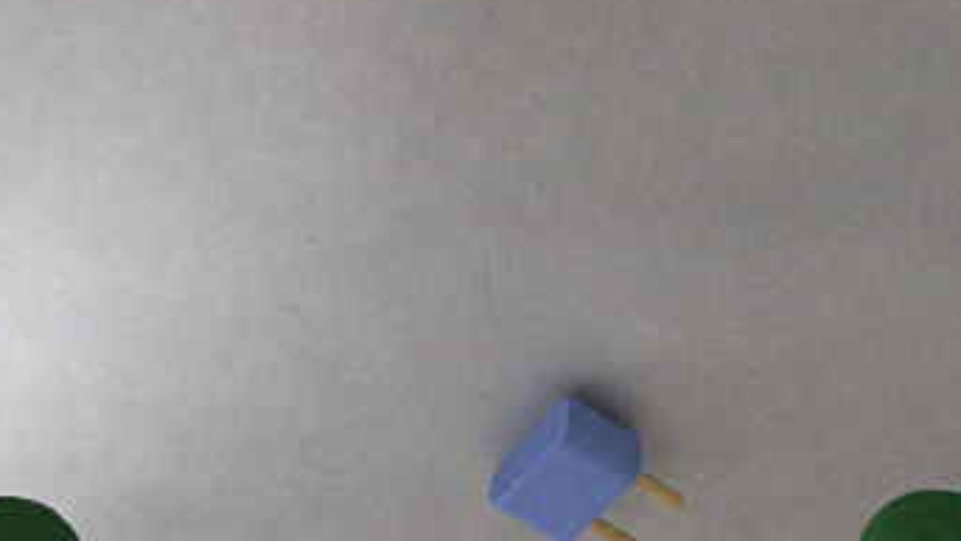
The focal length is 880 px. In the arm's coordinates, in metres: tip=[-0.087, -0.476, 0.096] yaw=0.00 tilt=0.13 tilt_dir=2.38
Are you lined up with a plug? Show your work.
Plug: at (572, 475)
Spot straight below the gripper: (524, 130)
Offset right in the image ~ 0.014 m
Offset up in the image ~ -0.081 m
Image right, in the arm's axes = (cos(yaw), sin(yaw)) = (cos(0.00), sin(0.00)) = (1.000, 0.000)
Image up, in the arm's axes = (-sin(yaw), cos(yaw)) = (0.000, 1.000)
Move = offset right * image right + offset up * image up = 0.014 * (1.000, 0.000) + (-0.081) * (0.000, 1.000) = (0.014, -0.081) m
Target = tip + move = (-0.087, -0.476) + (0.014, -0.081) = (-0.073, -0.557) m
Length of the move = sqrt(0.014**2 + (-0.081)**2) = 0.082 m
Lined up (within 0.02 m)? 0.082 >= 0.02, so no
